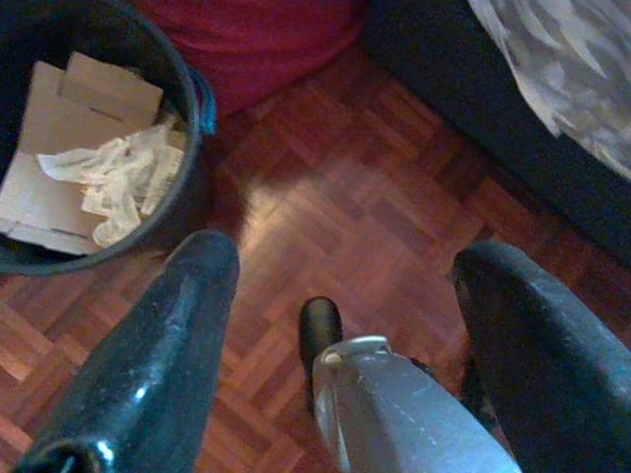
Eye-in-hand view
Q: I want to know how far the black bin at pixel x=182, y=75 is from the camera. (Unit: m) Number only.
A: 0.413
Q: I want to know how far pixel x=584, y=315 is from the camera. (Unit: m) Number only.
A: 0.066
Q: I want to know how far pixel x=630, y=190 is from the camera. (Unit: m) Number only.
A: 0.537
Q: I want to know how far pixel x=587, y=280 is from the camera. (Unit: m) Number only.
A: 0.703
